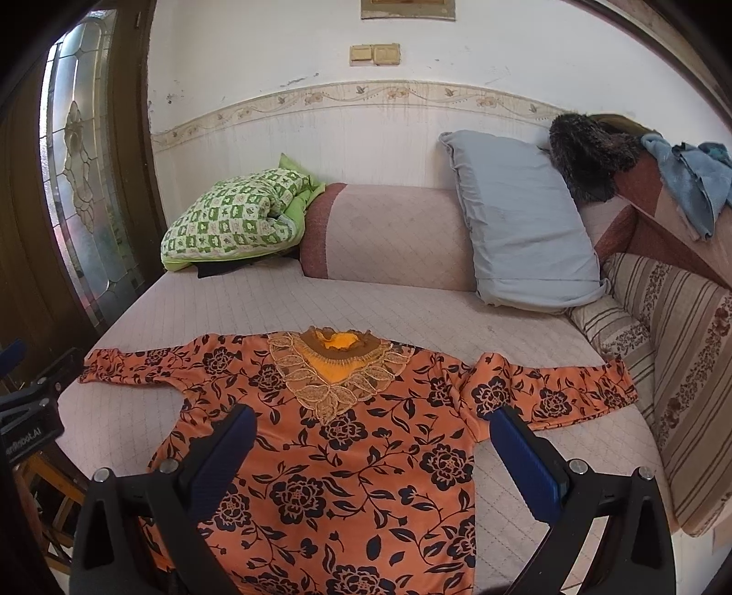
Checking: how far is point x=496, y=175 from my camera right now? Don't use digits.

sixty-four centimetres

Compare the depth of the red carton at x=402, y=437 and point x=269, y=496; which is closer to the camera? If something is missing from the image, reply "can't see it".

can't see it

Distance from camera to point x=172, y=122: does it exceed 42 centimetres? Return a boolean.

true

